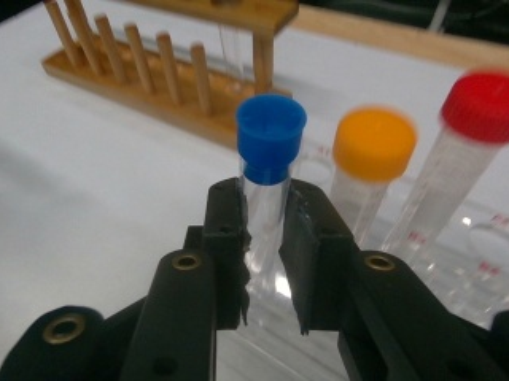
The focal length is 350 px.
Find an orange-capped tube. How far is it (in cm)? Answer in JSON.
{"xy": [373, 146], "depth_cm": 9.0}
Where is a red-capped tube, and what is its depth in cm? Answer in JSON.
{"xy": [489, 108], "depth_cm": 8.8}
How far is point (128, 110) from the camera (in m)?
0.303
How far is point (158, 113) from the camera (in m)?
0.284
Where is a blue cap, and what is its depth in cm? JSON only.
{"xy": [271, 138], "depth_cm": 6.3}
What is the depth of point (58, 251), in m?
0.216
